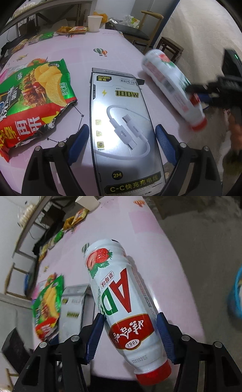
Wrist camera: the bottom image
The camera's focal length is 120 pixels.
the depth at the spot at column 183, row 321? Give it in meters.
About 0.139 meters.
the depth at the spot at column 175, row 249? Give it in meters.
About 0.641 meters.
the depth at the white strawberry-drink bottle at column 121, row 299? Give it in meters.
About 0.112 meters.
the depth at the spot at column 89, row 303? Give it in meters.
About 0.214 meters.
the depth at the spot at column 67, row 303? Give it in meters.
About 0.219 meters.
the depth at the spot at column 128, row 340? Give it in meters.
About 0.103 meters.
